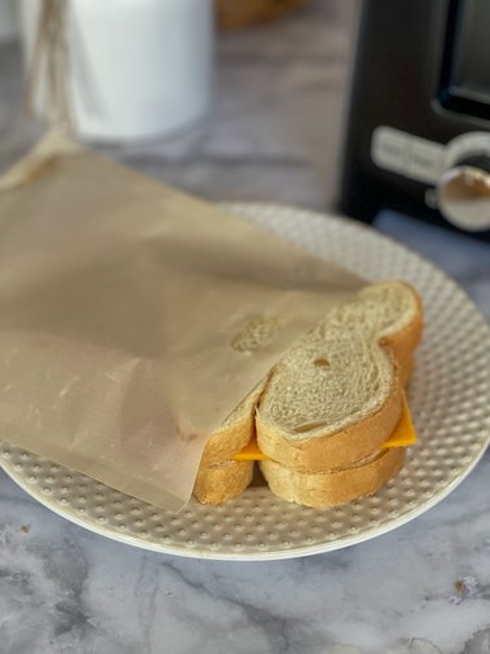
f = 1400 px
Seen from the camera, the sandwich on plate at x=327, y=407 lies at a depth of 69 cm.
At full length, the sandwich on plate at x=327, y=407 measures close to 13 cm.
